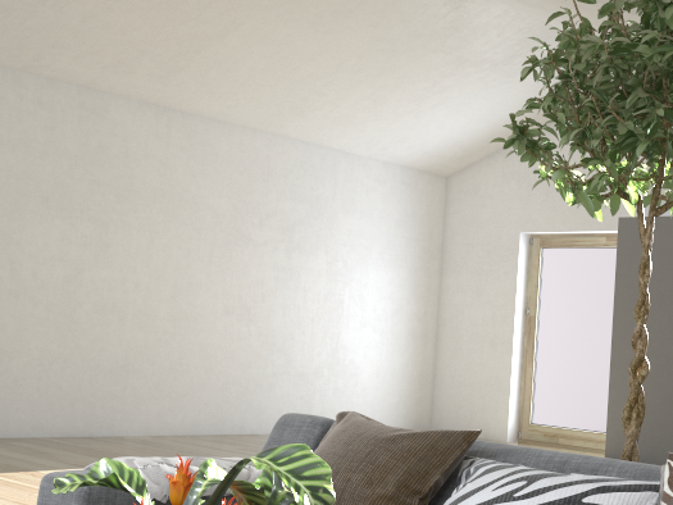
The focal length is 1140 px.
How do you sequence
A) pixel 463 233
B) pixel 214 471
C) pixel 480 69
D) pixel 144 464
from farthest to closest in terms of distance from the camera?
1. pixel 463 233
2. pixel 480 69
3. pixel 144 464
4. pixel 214 471

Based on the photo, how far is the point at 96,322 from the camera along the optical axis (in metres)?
9.09

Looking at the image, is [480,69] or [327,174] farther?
[327,174]

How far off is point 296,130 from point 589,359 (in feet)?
12.1

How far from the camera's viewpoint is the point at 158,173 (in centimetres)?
954

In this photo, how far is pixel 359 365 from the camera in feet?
37.5

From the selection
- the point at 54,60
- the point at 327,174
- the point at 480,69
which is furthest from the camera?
the point at 327,174

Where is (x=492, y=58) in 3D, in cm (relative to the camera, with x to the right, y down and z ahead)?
(137, -170, 1002)

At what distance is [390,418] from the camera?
1177 centimetres

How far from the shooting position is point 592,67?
3103mm

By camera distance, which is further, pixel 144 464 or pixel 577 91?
pixel 577 91

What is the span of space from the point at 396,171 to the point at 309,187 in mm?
1317

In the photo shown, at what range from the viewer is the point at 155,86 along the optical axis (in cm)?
924

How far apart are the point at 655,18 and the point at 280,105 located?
7.29 meters

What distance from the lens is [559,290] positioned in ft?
38.1

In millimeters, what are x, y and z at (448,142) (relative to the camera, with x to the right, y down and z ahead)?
(1128, -1109, 11580)

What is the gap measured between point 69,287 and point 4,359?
784 mm

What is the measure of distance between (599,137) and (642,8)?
0.40m

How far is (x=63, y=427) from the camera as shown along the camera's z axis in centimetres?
885

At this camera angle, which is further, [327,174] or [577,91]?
[327,174]

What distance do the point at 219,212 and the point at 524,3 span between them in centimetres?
326

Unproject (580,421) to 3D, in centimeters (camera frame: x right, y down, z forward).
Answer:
(241, 167, 1130)

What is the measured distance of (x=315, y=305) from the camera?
35.9ft
